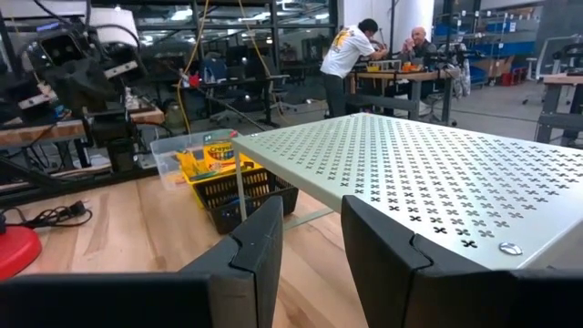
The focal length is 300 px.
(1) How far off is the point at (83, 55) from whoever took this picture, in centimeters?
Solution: ~46.3 cm
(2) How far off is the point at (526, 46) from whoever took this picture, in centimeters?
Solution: ~429.1 cm
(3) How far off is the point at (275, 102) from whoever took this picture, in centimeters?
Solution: ~489.1 cm
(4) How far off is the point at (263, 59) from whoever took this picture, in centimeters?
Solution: ~447.4 cm
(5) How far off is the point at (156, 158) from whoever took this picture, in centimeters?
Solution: ~61.2 cm
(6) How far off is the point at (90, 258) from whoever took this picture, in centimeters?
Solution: ~40.8 cm
